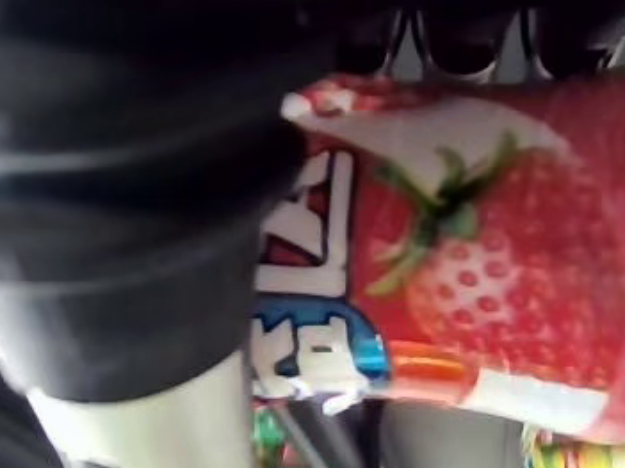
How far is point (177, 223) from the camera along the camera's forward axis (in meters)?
0.060

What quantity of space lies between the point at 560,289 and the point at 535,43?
4.6cm

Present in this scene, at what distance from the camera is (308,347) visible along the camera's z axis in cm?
8.8

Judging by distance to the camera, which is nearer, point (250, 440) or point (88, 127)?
point (88, 127)

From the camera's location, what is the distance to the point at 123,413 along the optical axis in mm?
74

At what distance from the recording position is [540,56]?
10.2cm

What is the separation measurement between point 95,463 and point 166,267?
0.038 m

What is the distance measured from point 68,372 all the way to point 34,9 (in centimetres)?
4.3

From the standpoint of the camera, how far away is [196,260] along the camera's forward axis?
0.064m

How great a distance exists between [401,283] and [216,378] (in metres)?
0.032

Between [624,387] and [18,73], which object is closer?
[18,73]

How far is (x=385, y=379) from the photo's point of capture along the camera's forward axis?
8.6cm

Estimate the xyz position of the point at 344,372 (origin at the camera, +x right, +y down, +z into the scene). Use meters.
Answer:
(0.005, 0.023, 0.088)

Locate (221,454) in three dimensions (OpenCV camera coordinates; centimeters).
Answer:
(-1.4, 3.4, 8.3)

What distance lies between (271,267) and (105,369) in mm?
30

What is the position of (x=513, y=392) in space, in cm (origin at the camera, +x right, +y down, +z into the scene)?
(3.2, 2.6, 8.4)

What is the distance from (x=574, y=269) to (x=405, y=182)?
30 mm

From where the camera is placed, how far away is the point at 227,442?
8.3 centimetres

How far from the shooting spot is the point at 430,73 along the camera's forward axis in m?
0.106

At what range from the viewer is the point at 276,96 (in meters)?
0.062

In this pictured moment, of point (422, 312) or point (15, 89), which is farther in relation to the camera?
point (422, 312)
